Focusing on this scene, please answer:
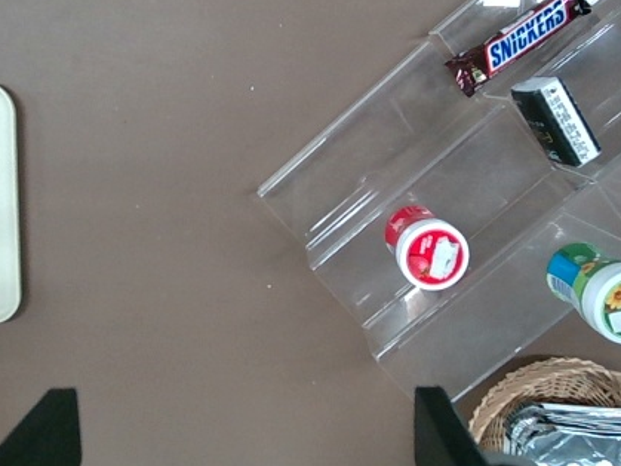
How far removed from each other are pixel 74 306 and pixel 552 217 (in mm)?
491

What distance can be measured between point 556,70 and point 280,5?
27.7 centimetres

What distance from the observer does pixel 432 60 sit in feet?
1.89

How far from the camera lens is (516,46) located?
506 millimetres

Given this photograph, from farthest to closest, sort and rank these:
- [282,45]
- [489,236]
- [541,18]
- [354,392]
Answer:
[354,392] → [489,236] → [282,45] → [541,18]

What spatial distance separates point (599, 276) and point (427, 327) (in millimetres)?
191

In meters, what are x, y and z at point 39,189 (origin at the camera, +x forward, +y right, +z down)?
(0.609, -0.286, -0.046)

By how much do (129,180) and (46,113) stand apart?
108 millimetres

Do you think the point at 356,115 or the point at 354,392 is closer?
the point at 356,115

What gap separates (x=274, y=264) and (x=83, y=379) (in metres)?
0.25

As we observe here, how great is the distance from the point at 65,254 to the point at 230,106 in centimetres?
23.9

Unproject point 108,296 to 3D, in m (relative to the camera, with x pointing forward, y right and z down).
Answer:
(0.637, -0.219, 0.068)

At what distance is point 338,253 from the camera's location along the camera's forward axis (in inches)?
23.80

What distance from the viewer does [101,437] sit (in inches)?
26.56

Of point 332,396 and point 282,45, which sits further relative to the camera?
point 332,396

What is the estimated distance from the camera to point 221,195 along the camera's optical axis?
0.61 meters

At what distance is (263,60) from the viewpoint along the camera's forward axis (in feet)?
1.90

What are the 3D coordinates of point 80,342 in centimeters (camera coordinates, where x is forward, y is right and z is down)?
(64.9, -25.2, 11.9)

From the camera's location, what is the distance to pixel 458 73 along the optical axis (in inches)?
20.87

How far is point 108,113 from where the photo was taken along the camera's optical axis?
0.59m

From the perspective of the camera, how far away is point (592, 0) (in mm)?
551

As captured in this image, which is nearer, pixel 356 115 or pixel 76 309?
pixel 356 115

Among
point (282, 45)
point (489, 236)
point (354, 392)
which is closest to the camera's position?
point (282, 45)
